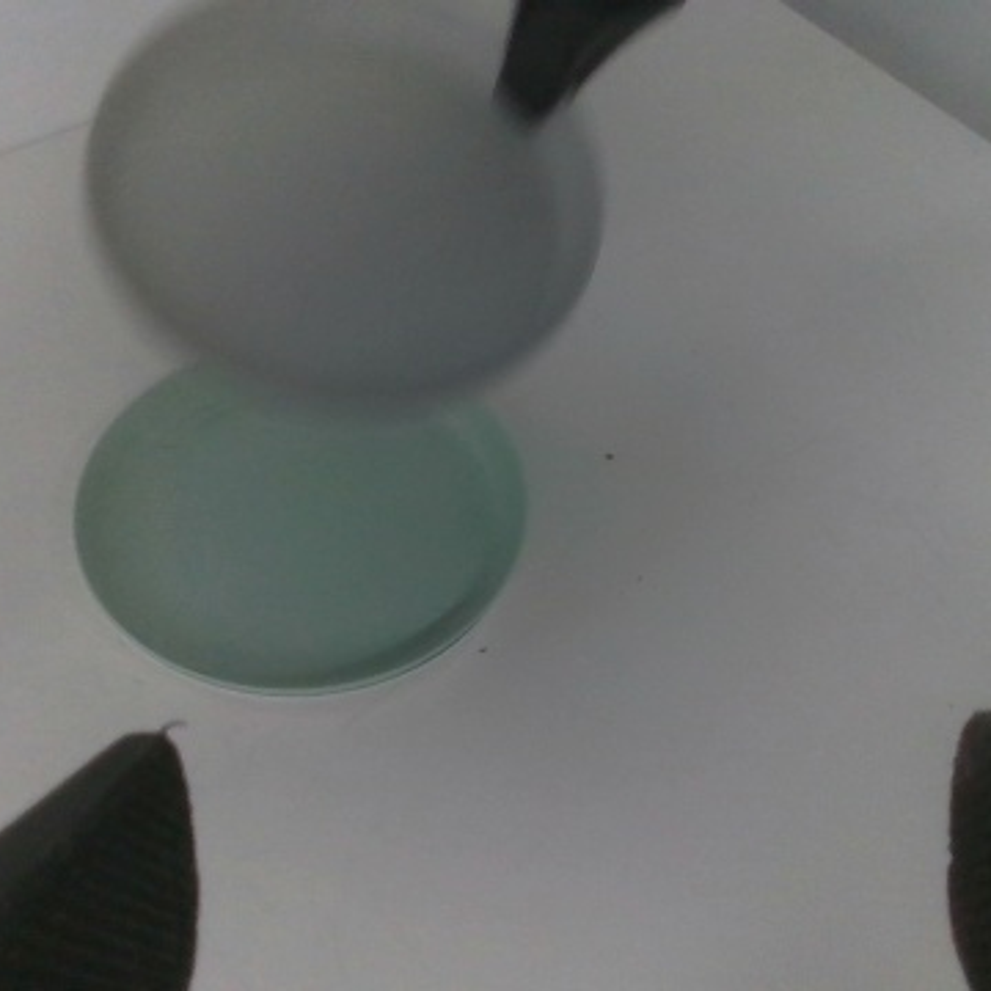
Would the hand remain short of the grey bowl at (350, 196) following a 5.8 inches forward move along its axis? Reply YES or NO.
YES
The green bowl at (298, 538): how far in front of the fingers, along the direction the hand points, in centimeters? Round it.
Approximately 39 centimeters.
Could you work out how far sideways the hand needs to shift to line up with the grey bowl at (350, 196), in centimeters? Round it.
About 6 centimeters left.
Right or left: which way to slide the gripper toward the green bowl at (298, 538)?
Easy: left.
